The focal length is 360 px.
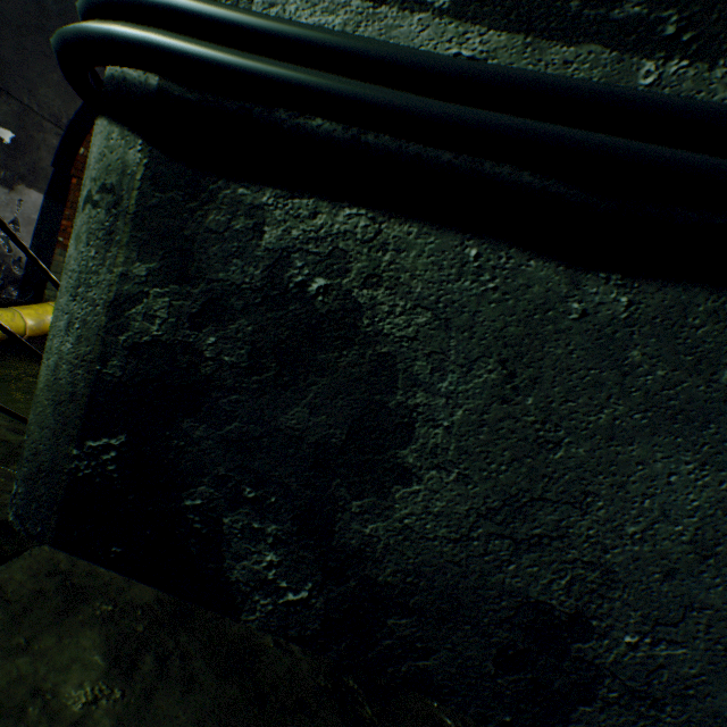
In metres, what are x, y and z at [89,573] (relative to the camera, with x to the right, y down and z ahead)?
(-0.59, 0.45, 0.79)

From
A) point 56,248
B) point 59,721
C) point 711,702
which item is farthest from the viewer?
point 56,248

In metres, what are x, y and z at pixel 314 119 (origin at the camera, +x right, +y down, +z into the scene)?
(-0.10, -0.48, 0.71)

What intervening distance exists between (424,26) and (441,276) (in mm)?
463

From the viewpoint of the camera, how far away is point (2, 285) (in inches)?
203

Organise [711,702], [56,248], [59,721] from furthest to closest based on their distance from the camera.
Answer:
1. [56,248]
2. [711,702]
3. [59,721]

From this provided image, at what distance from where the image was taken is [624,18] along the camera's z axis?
0.64m

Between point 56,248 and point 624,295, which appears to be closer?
point 624,295

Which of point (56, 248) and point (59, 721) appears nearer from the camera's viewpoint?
point (59, 721)

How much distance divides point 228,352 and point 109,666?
58 cm

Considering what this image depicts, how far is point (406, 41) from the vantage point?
68cm

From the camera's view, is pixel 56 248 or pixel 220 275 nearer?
pixel 220 275

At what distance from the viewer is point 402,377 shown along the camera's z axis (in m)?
0.72

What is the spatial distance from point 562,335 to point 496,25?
1.90 ft

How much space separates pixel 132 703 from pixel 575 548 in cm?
79

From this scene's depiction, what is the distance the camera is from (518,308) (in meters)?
0.69

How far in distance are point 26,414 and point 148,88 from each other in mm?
4096

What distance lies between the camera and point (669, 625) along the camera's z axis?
2.12 feet

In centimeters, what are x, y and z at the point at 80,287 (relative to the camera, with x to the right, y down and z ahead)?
(-62, -17, 80)

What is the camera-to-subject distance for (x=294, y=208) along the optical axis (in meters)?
0.73

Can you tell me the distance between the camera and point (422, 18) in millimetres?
679

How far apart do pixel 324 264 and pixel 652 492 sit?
2.43 ft

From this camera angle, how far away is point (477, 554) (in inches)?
28.3
